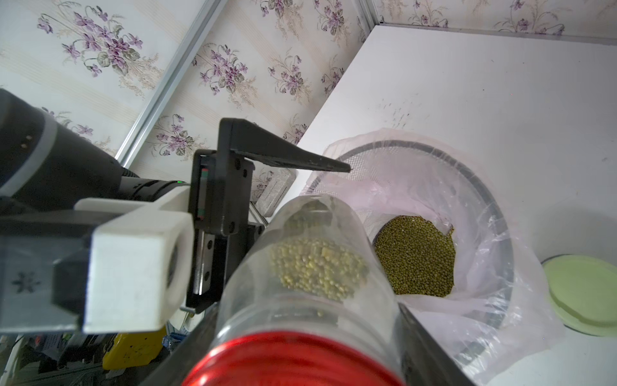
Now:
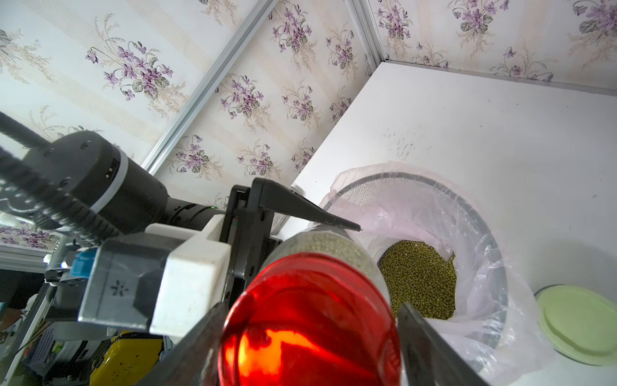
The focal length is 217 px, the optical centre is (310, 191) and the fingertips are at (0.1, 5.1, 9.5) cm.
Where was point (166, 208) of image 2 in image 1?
[121, 186]
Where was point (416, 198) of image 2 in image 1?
[412, 168]
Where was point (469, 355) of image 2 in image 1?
[470, 337]
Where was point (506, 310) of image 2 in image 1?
[512, 287]
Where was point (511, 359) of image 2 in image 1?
[516, 339]
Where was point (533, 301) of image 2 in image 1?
[542, 276]
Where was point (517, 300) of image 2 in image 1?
[524, 275]
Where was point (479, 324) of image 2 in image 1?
[481, 303]
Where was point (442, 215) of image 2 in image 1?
[441, 186]
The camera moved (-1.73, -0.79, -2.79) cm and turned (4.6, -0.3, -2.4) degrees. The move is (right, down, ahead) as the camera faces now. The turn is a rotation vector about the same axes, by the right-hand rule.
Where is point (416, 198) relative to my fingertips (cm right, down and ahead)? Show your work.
Match in image 1: (412, 168)
Lens distortion: small
With the camera's turn undone = (412, 168) rotated by (-4.6, 0.3, 2.4) degrees = (413, 190)
Disparity in y = 190 - 198 = -8 px, too small to triangulate
Depth ≈ 28.8 cm
Right of the camera = (x - centre x) * depth / focal length = (416 - 310) * 28.8 / 217 = 14.1 cm
Down from the camera = (y - centre y) * depth / focal length = (198 - 191) * 28.8 / 217 = 0.9 cm
Offset = (right, down, depth) - fingertips = (14.1, 0.9, 28.8) - (0.1, 5.1, 9.5) = (14.0, -4.2, 19.3) cm
If I closed now, would that point be between the fingertips? no
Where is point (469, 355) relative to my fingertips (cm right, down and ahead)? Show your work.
Match in image 1: (470, 337)
Lens distortion: small
With the camera's turn undone = (470, 337) rotated by (-4.6, 0.3, 2.4) degrees = (475, 372)
Disparity in y = 372 - 355 = 17 px
Pixels from centre = 372 - 191 = 181 px
Depth = (focal length * move down - pixels from centre * move ahead) / disparity = (217 * (-0.79) - 181 * (-2.79)) / 17 = (-171.43 - (-504.99)) / 17 = 333.56 / 17 = 19.6 cm
Right of the camera ≈ 14.5 cm
Down from the camera ≈ 13.9 cm
Offset = (right, down, depth) - fingertips = (14.5, 13.9, 19.6) - (0.1, 5.1, 9.5) = (14.4, 8.8, 10.1) cm
If I closed now, would that point be between the fingertips? no
